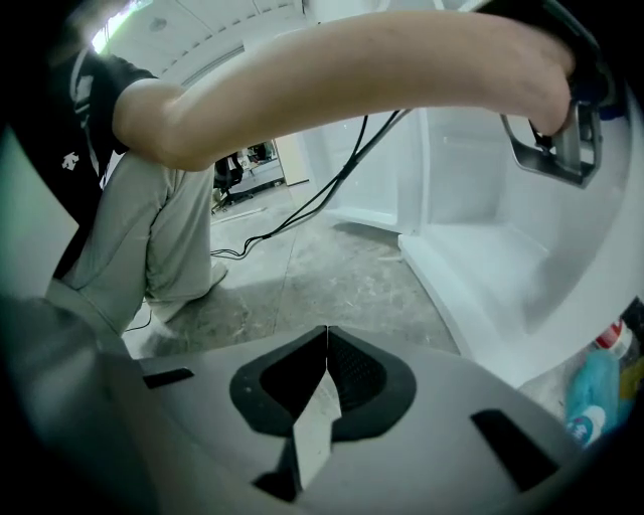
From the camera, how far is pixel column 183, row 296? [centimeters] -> 31.4 cm
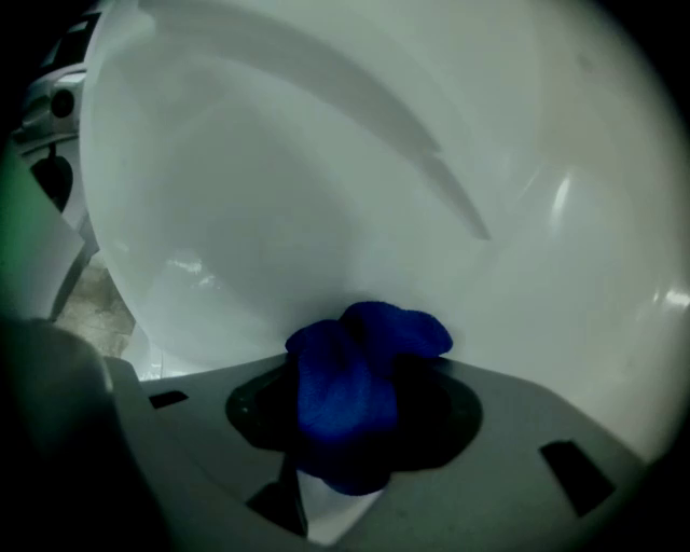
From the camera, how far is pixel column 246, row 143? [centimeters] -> 6.5 cm
